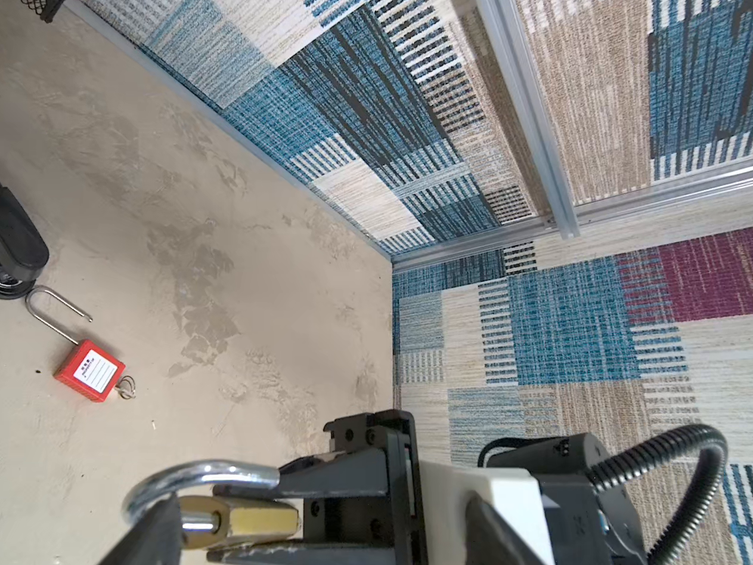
If this photo were printed and then turned round through a half circle, which side would the red padlock be on, right or left?
Answer: right
Counting pixel columns from the left edge, does the red padlock come after the middle column?
Answer: no
